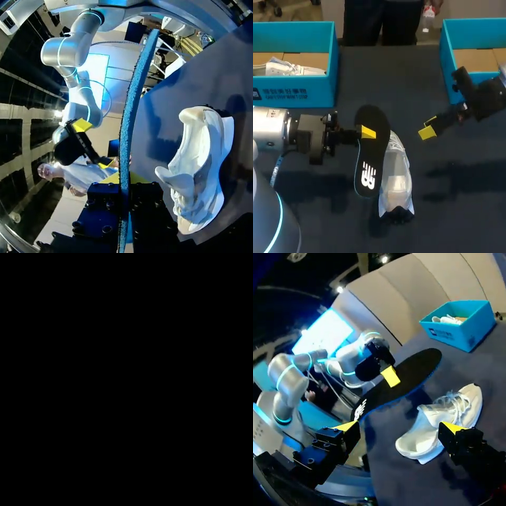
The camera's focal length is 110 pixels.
Quick sanity check: the point at (422,395) more than 900 mm out from the camera? -> no
Find the distance between the shoe near (432,412) and the camera. Measure in mm. Use a full sentence. -> The photo places the shoe near (432,412) at a depth of 196 mm.
How far is the point at (457,420) from where the picture was taken (mm)? Use a full sentence. -> The depth of the point at (457,420) is 193 mm.
Which object has the greater depth, the point at (363,328) or the insole near (400,382)? Use a full sentence. -> Measured from the camera, the farther of the point at (363,328) and the insole near (400,382) is the point at (363,328).
What's the depth of the point at (447,307) in this frame (mm)? Use a full sentence. -> The camera's distance to the point at (447,307) comes out to 560 mm.
Could you figure out which of the point at (419,437) and the point at (401,291) is farther away? Use a full sentence. -> In this photo, of the point at (419,437) and the point at (401,291), the more distant one is the point at (401,291).
how far away is the point at (406,339) from the camera in this shot
Measure in mm. Use a full sentence. -> By my estimate, the point at (406,339) is 1819 mm from the camera.
